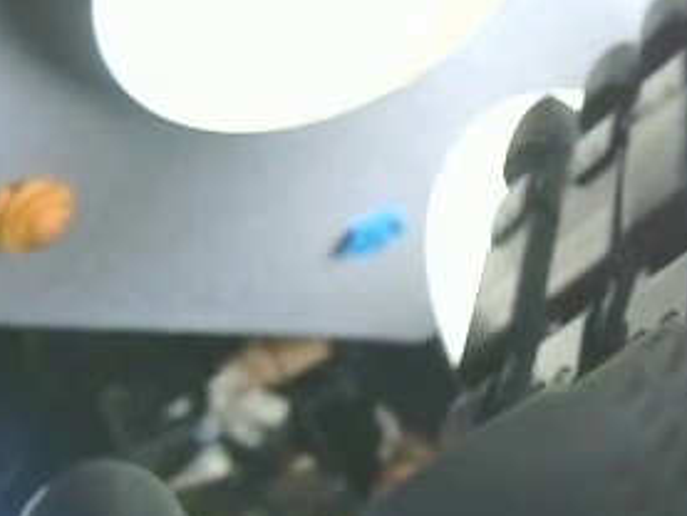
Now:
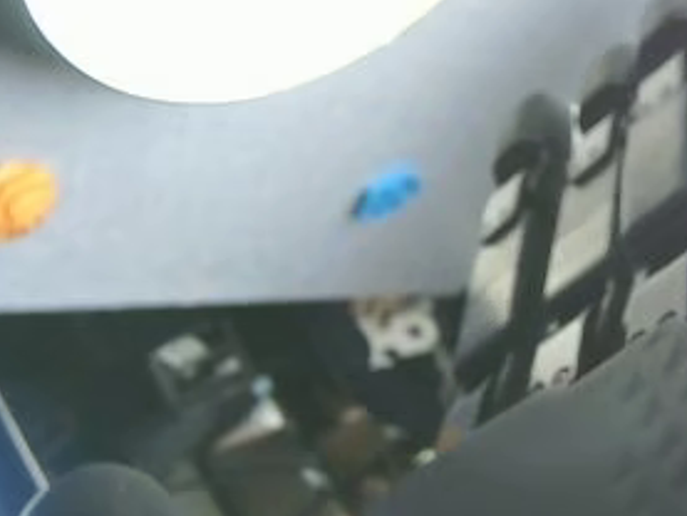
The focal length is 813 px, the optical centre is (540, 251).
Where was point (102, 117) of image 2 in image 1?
[128, 143]
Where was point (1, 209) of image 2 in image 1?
[24, 223]
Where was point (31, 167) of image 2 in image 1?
[55, 185]
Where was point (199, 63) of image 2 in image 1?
[231, 96]
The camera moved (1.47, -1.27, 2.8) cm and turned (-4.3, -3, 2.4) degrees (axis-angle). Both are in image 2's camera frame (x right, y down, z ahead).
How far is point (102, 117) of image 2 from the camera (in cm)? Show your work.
Same point in image 1: (128, 143)
Lens distortion: small
Without the rotation = (128, 143) rotated by (4.3, 3, -2.4) degrees = (170, 100)
Disparity in x = 170 - 102 = 68 px
Pixels from centre = 170 - 540 = -370 px
Depth = (focal length × move right - pixels from centre × move ahead) / disparity = (813 × 1.47 - (-370) × 2.8) / 68 = (1195.11 - (-1036)) / 68 = 2231.11 / 68 = 32.8 cm
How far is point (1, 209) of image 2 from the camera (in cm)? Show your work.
Same point in image 1: (24, 223)
Lens distortion: small
Without the rotation = (24, 223) rotated by (4.3, 3, -2.4) degrees = (78, 184)
Disparity in x = 78 - 1 = 77 px
Pixels from centre = 78 - 540 = -462 px
Depth = (focal length × move right - pixels from centre × move ahead) / disparity = (813 × 1.47 - (-462) × 2.8) / 77 = (1195.11 - (-1293.6)) / 77 = 2488.71 / 77 = 32.3 cm
